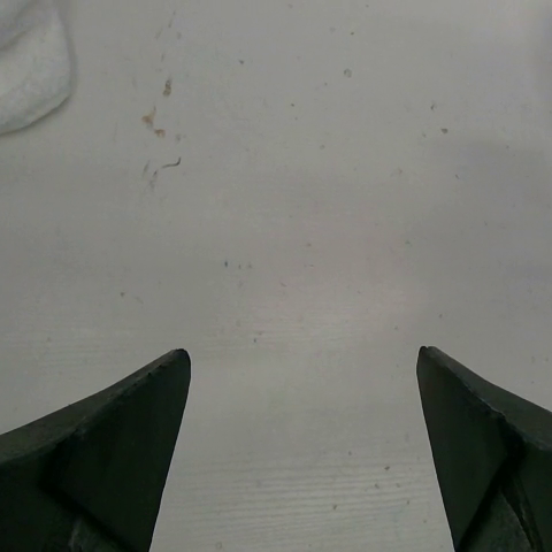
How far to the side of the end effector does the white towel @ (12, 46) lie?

22.1 cm to the left

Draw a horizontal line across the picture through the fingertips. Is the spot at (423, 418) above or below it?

below

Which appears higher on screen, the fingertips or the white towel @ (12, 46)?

the white towel @ (12, 46)

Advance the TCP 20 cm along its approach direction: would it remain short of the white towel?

yes

